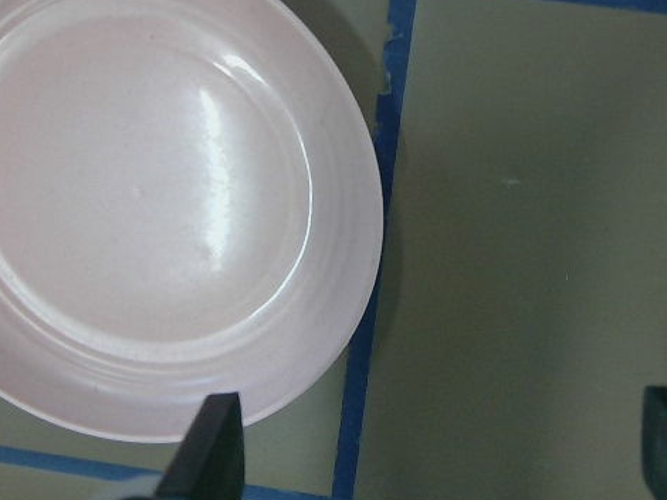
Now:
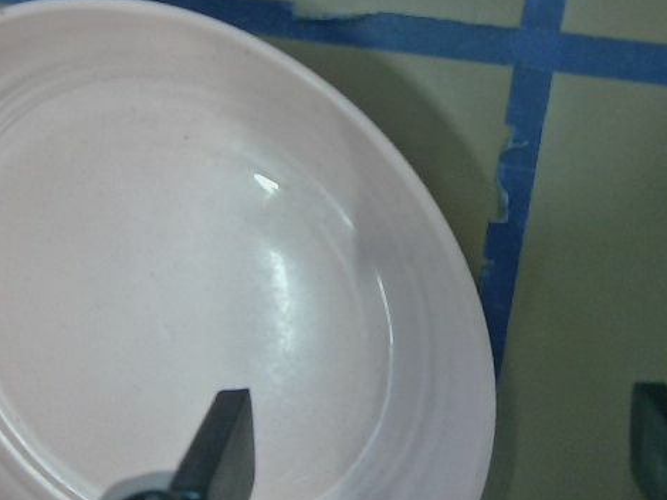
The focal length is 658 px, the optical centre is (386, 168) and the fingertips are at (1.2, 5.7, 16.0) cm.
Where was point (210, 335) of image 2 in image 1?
[174, 192]
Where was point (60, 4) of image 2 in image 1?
out of view
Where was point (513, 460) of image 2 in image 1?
[400, 269]
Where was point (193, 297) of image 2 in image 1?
[160, 162]
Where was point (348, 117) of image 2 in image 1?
[280, 14]
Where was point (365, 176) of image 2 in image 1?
[290, 61]
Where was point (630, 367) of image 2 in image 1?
[478, 195]
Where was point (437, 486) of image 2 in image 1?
[346, 288]
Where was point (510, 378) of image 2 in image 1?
[396, 208]
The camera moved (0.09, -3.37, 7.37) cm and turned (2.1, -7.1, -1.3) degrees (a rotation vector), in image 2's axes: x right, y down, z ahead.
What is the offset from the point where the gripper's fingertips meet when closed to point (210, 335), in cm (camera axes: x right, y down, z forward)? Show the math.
In image 1: (174, 192)
Lens distortion: small
Without the rotation = (174, 192) rotated by (-2.1, 7.1, 1.3) degrees = (260, 211)
Disparity in y = 211 - 335 = -124 px
Pixels from centre = 211 - 168 = 43 px
Depth = (focal length * move down - pixels from centre * move ahead) / disparity = (658 * (-3.37) - 43 * 7.37) / (-124) = (-2217.46 - 316.91) / (-124) = -2534.37 / (-124) = 20.4 cm
Right of the camera = (x - centre x) * depth / focal length = (210 - 386) * 20.4 / 658 = -5.5 cm
Down from the camera = (y - centre y) * depth / focal length = (335 - 168) * 20.4 / 658 = 5.2 cm
From the fingertips = (right, down, depth) - fingertips = (-5.5, 5.2, 20.4) - (1.2, 5.7, 16.0) = (-6.7, -0.5, 4.4) cm
Between the fingers? no
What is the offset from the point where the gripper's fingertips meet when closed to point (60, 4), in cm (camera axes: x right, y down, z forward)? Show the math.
In image 1: out of view, so can't triangulate
Estimated depth ~ 16.3 cm
Right of the camera = (x - centre x) * depth / focal length = (60 - 386) * 16.3 / 658 = -8.1 cm
Down from the camera = (y - centre y) * depth / focal length = (4 - 168) * 16.3 / 658 = -4.1 cm
From the fingertips = (right, down, depth) - fingertips = (-8.1, -4.1, 16.3) - (1.2, 5.7, 16.0) = (-9.3, -9.8, 0.3) cm
Between the fingers? no
